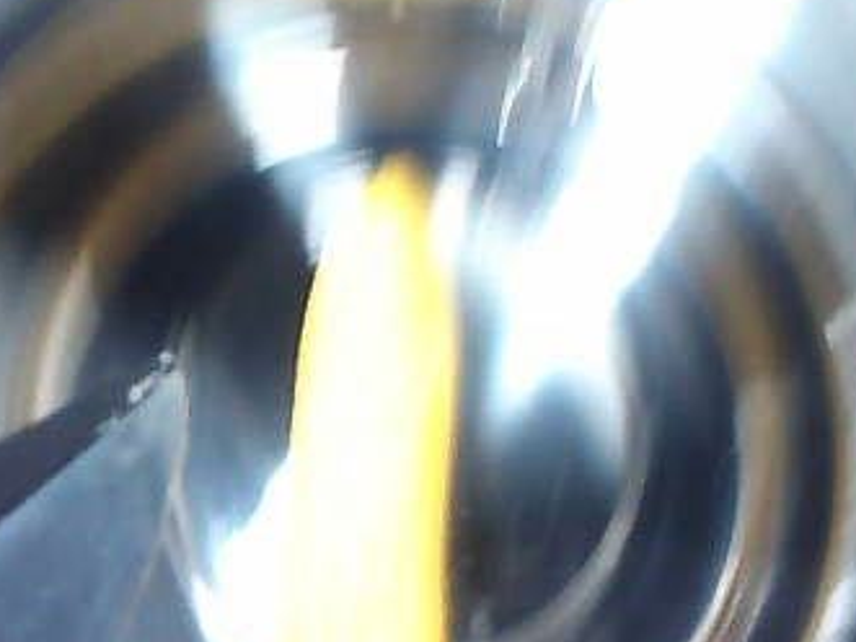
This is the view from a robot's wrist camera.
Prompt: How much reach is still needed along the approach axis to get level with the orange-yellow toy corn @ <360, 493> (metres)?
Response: 0.110 m from the fingertips.

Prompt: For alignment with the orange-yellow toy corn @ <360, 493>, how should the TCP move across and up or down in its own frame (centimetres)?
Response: To center the orange-yellow toy corn @ <360, 493> on the tool axis, the gripper moves 4.2 cm left and 9.7 cm down.

